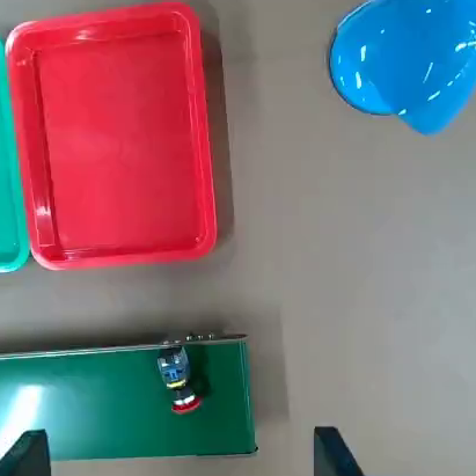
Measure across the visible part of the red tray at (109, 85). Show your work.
True size ≈ 26.2 cm
Opposite edges: (18, 150), (208, 127)
Apparent size = sqrt((208 - 18)^2 + (150 - 127)^2) = 191 px
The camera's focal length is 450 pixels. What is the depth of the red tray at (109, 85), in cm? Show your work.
Distance from the camera = focal length * true size / apparent size = 450 * 26.2 / 191 = 61.7 cm
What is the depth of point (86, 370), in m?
0.60
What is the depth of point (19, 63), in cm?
60.5
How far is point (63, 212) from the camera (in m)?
0.64
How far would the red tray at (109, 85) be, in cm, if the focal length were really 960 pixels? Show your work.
Distance from the camera = focal length * true size / apparent size = 960 * 26.2 / 191 = 131.7 cm
